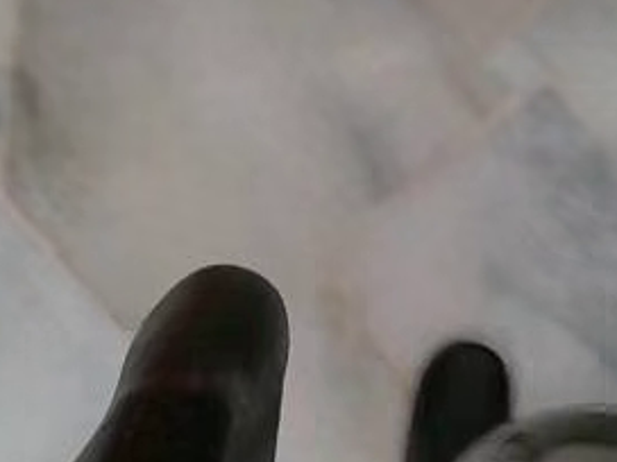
depth reading for the point at x=377, y=123: 655mm
the point at x=14, y=259 camera range: 658mm
depth reading for the point at x=114, y=46: 665mm
the point at x=5, y=236 to the point at x=377, y=123 straight line: 268mm
the point at x=114, y=46 ↔ the point at x=14, y=259 distance: 163mm
depth reading for the point at x=5, y=236: 659mm
